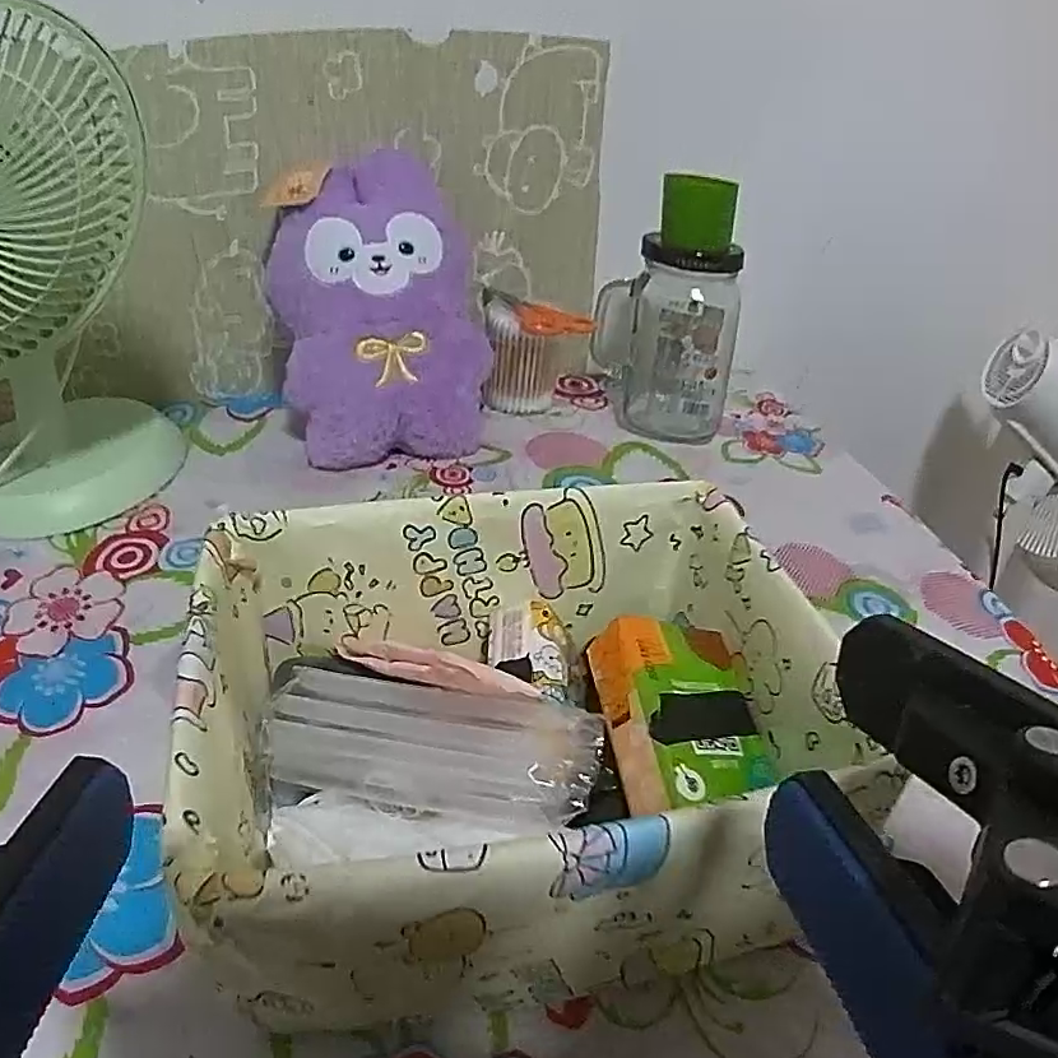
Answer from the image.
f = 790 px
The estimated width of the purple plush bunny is 0.120 m.
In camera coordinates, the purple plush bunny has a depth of 0.474 m.
